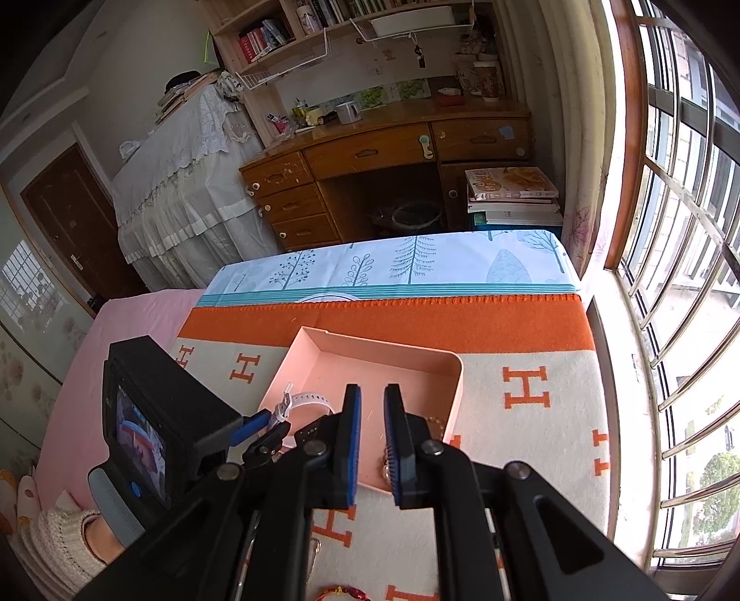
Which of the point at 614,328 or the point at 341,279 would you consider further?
the point at 614,328

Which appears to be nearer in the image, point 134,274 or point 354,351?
point 354,351

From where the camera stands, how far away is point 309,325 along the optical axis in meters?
0.373

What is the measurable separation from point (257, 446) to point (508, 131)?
1.010m

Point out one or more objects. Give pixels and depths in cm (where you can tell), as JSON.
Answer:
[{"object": "wooden desk", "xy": [384, 153], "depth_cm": 88.0}, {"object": "red cord bracelet", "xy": [343, 591]}, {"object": "barred window", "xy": [685, 278]}]

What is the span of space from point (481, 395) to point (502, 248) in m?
0.222

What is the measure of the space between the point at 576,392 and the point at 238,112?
1.609 meters

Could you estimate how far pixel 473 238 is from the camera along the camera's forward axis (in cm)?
39.0

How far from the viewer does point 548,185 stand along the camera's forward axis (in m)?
0.597

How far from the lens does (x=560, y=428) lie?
0.199m

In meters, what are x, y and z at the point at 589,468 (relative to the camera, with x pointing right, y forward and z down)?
(0.191, 0.164, 0.131)

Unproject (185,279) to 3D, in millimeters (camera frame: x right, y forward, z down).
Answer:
(-1227, 1572, -255)

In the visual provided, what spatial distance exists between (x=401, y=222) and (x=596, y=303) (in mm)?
890

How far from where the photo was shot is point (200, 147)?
98.1cm

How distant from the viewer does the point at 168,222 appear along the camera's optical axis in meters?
1.245

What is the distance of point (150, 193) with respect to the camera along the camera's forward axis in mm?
1209

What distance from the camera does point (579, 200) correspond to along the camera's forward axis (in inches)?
17.02

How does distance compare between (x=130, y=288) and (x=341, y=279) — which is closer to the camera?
(x=341, y=279)
